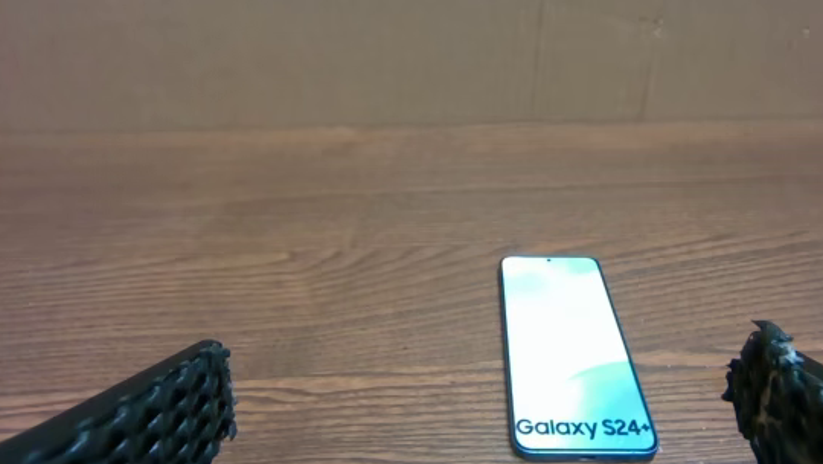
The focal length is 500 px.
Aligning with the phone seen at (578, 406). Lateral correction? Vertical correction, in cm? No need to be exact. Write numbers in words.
Right: six centimetres, down: fifteen centimetres.

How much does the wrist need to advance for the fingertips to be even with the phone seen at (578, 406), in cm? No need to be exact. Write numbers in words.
Twelve centimetres.

